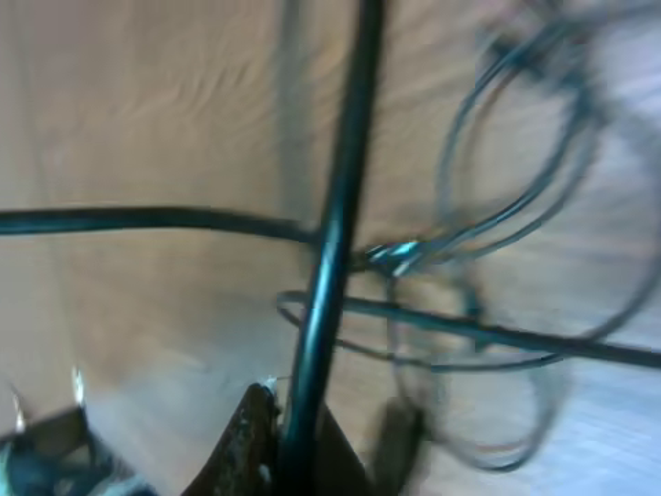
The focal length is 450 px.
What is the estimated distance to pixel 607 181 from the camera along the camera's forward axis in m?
0.207

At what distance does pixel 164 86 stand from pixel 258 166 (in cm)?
15.6

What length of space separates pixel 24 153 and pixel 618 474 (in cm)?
86.5

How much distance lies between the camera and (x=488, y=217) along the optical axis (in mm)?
245

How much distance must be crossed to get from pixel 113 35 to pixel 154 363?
395 mm

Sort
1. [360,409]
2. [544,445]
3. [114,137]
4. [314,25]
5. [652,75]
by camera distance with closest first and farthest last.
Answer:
[652,75] < [544,445] < [314,25] < [360,409] < [114,137]

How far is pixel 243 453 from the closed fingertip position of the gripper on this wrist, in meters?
0.031

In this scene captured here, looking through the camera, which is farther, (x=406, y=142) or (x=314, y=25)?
(x=314, y=25)

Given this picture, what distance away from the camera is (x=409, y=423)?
1.007ft

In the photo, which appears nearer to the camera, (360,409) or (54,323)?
(360,409)

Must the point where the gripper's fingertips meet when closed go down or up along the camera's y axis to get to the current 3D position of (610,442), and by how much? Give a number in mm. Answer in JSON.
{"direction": "down", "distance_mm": 60}

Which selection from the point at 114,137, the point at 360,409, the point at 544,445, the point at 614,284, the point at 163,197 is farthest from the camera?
the point at 114,137

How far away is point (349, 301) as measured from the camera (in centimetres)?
32.1

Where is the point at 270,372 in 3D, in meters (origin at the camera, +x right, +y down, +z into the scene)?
(-0.055, 0.112, 0.400)

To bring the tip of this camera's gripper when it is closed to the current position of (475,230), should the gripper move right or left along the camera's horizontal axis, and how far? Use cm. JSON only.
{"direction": "right", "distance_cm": 8.6}

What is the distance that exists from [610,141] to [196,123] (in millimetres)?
323

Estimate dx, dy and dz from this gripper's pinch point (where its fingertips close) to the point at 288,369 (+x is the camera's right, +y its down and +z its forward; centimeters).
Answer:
(-2.9, 7.0, 28.8)

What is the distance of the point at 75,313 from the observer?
0.750 meters

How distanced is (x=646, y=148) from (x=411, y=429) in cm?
21.3

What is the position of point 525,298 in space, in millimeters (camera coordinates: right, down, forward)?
(101, 26, 241)

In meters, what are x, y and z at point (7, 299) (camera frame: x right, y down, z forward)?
(-0.551, 0.088, 0.716)

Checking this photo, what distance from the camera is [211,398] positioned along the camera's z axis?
1.577 ft

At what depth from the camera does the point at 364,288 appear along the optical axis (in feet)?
1.015

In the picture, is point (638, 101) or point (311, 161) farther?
point (311, 161)

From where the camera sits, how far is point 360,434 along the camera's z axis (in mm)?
340

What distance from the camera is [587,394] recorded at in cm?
23.0

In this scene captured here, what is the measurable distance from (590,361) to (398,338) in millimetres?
109
